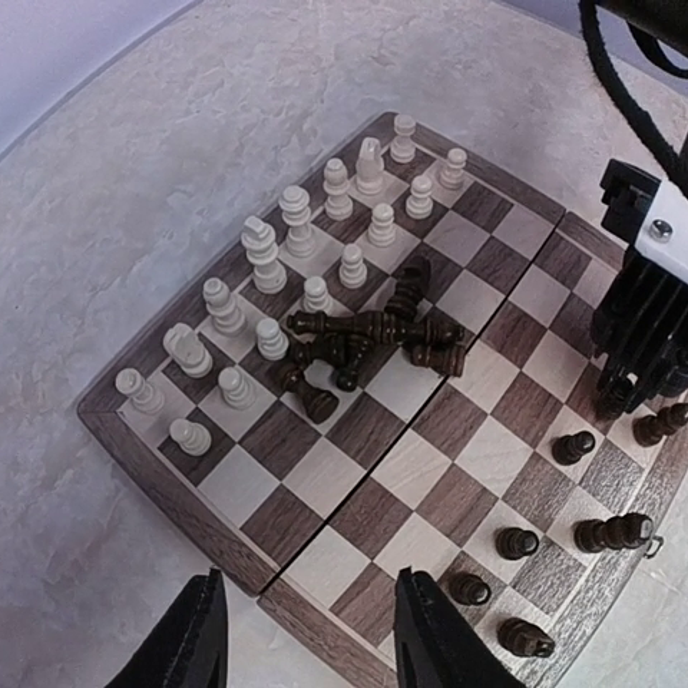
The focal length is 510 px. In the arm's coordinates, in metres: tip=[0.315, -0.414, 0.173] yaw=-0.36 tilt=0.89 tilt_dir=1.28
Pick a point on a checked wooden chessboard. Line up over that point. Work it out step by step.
Checked wooden chessboard: pixel (426, 462)
Spot straight below the gripper: (336, 577)
Offset right in the picture ≈ 0.045 m
Offset up in the picture ≈ 0.053 m
Picture right, in the arm's axes = (cos(yaw), sin(yaw)) = (cos(-0.36), sin(-0.36)) = (0.936, -0.352)
Picture up, in the arm's axes = (-sin(yaw), cos(yaw)) = (0.352, 0.936)
Move = offset right * picture right + offset up * picture up = 0.045 * (0.936, -0.352) + 0.053 * (0.352, 0.936) = (0.061, 0.034) m
Goal = tip + move = (0.315, -0.414) + (0.061, 0.034) = (0.376, -0.380) m
Length of the move = sqrt(0.061^2 + 0.034^2) = 0.070 m
Lined up before the move (within 0.02 m)? 0.070 >= 0.02, so no
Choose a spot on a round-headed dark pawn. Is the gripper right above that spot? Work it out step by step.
Round-headed dark pawn: pixel (516, 543)
Spot straight below the gripper: (336, 577)
Offset right in the picture ≈ 0.083 m
Offset up in the picture ≈ 0.009 m
Picture right, in the arm's axes = (cos(yaw), sin(yaw)) = (cos(-0.36), sin(-0.36)) = (0.936, -0.352)
Picture up, in the arm's axes = (-sin(yaw), cos(yaw)) = (0.352, 0.936)
Move = offset right * picture right + offset up * picture up = 0.083 * (0.936, -0.352) + 0.009 * (0.352, 0.936) = (0.081, -0.021) m
Goal = tip + move = (0.315, -0.414) + (0.081, -0.021) = (0.396, -0.435) m
Length of the move = sqrt(0.081^2 + (-0.021)^2) = 0.084 m
Lined up (within 0.02 m)? 0.084 >= 0.02, so no
